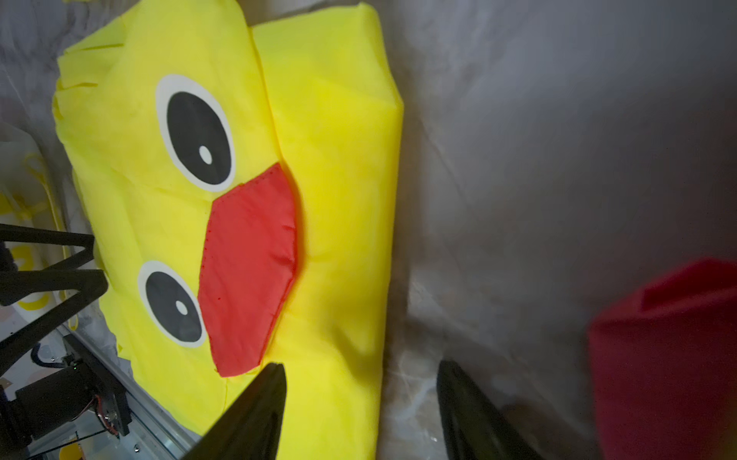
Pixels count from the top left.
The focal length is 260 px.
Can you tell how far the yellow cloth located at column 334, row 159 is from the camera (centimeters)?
approximately 8.9 cm

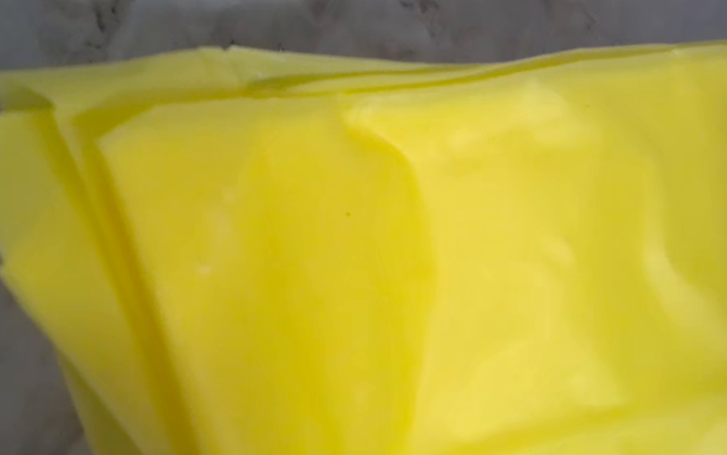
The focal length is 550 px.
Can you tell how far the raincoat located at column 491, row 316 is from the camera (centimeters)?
approximately 14.0 cm

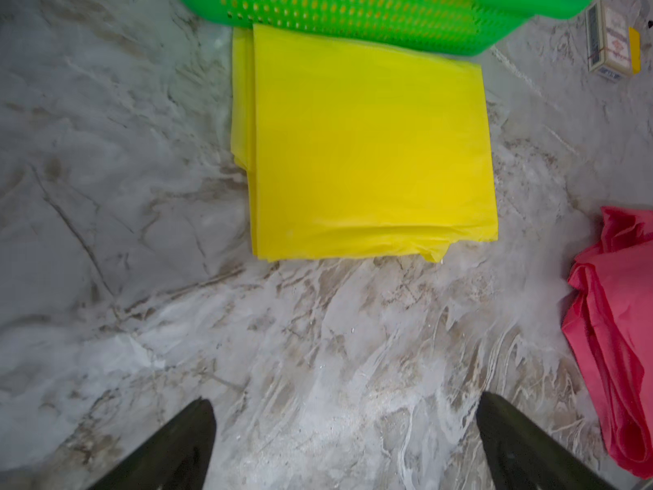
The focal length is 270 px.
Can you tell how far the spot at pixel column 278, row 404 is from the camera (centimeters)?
approximately 20.5 cm

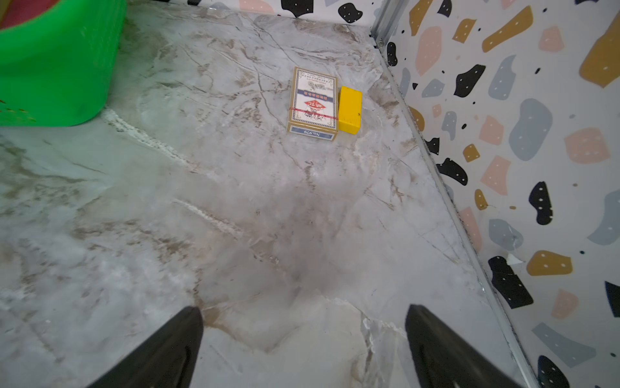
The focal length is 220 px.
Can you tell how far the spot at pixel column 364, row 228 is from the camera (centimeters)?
approximately 23.1 cm

